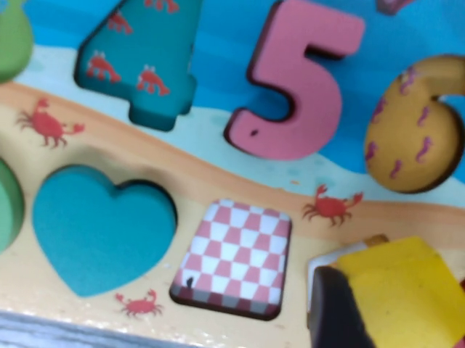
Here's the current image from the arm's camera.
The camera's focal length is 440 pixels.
### The teal heart — depth? Measure in millimeters. Just the number.
95

### How wide is the teal heart from the gripper's point of view? Measure in millimeters. Just the number.
28

